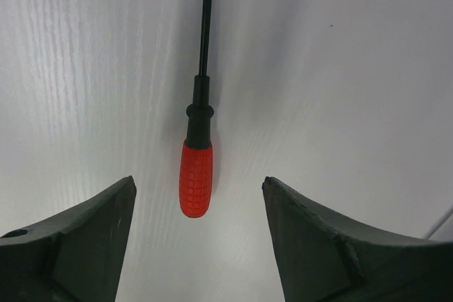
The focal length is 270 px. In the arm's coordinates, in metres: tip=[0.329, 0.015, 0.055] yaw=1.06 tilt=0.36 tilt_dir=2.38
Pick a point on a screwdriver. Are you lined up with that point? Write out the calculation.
Screwdriver: pixel (196, 155)
Where the gripper would land: (195, 156)
Gap right in the image ≈ 0.000 m
Gap up in the image ≈ 0.001 m
Image right, in the arm's axes = (cos(yaw), sin(yaw)) = (cos(1.06), sin(1.06)) = (0.489, 0.872)
Image up, in the arm's axes = (-sin(yaw), cos(yaw)) = (-0.872, 0.489)
Move = gap right × image right + gap up × image up = 0.000 × (0.489, 0.872) + 0.001 × (-0.872, 0.489) = (-0.001, 0.000) m
Target = tip + move = (0.329, 0.015) + (-0.001, 0.000) = (0.328, 0.015) m
Length of the move = √((-0.001)² + 0.000²) = 0.001 m
Lined up (within 0.02 m)? 0.001 < 0.02, so yes
